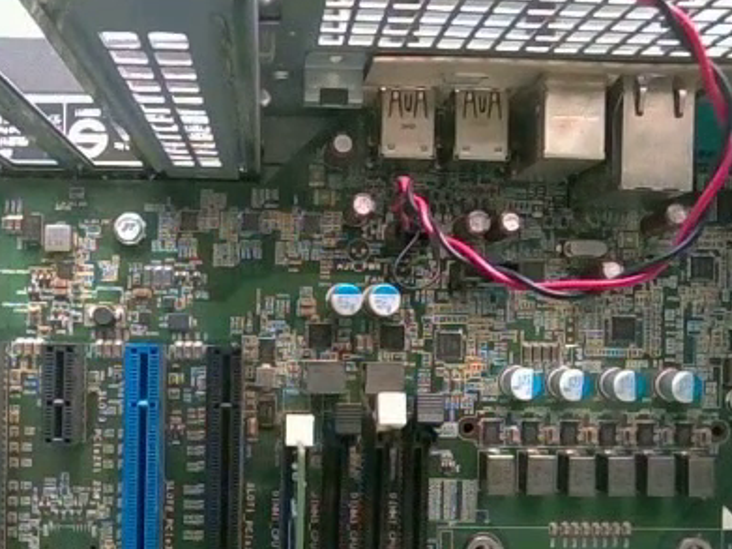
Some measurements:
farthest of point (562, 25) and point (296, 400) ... point (296, 400)
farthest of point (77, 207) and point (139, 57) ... point (77, 207)
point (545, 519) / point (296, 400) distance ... 7.4 cm
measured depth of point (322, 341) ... 19.3 cm
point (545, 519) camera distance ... 19.8 cm
